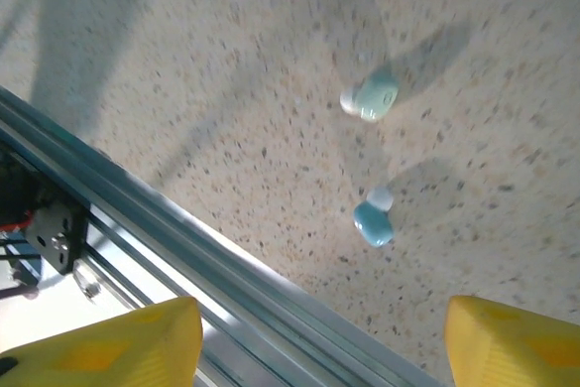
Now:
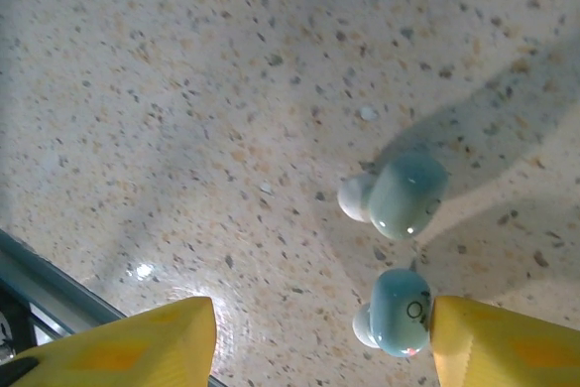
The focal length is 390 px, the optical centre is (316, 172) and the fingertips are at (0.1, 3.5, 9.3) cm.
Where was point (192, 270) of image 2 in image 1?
[236, 161]
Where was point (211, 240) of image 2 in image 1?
[254, 139]
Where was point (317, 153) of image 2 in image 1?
[332, 79]
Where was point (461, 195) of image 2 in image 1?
[404, 101]
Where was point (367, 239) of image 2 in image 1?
[352, 131]
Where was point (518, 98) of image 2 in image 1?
[435, 50]
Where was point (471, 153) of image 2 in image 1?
[411, 79]
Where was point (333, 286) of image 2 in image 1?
[328, 163]
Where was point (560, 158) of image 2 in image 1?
[451, 81]
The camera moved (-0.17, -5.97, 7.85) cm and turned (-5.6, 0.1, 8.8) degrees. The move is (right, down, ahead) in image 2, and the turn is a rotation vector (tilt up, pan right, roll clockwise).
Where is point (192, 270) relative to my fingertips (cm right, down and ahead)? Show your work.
In image 1: (236, 161)
Lens distortion: small
Corrected for the turn = (236, 161) rotated by (5.6, -0.1, -8.8) degrees = (231, 135)
Disparity in y = 135 - 270 = -135 px
Pixels from centre = 135 - 172 = -37 px
Depth = (focal length * move down - pixels from centre * move ahead) / disparity = (390 * (-5.97) - (-37) * 7.85) / (-135) = (-2328.3 - (-290.45)) / (-135) = -2037.85 / (-135) = 15.1 cm
Right of the camera = (x - centre x) * depth / focal length = (192 - 316) * 15.1 / 390 = -4.8 cm
Down from the camera = (y - centre y) * depth / focal length = (270 - 172) * 15.1 / 390 = 3.8 cm
From the fingertips = (right, down, depth) - fingertips = (-4.8, 3.8, 15.1) - (0.1, 3.5, 9.3) = (-4.9, 0.3, 5.8) cm
Between the fingers? no
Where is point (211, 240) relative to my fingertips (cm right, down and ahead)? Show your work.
In image 1: (254, 139)
Lens distortion: small
Corrected for the turn = (254, 139) rotated by (5.6, -0.1, -8.8) degrees = (245, 110)
Disparity in y = 110 - 240 = -130 px
Pixels from centre = 110 - 172 = -62 px
Depth = (focal length * move down - pixels from centre * move ahead) / disparity = (390 * (-5.97) - (-62) * 7.85) / (-130) = (-2328.3 - (-486.7)) / (-130) = -1841.6 / (-130) = 14.2 cm
Right of the camera = (x - centre x) * depth / focal length = (211 - 316) * 14.2 / 390 = -3.8 cm
Down from the camera = (y - centre y) * depth / focal length = (240 - 172) * 14.2 / 390 = 2.5 cm
From the fingertips = (right, down, depth) - fingertips = (-3.8, 2.5, 14.2) - (0.1, 3.5, 9.3) = (-3.9, -1.0, 4.9) cm
Between the fingers? no
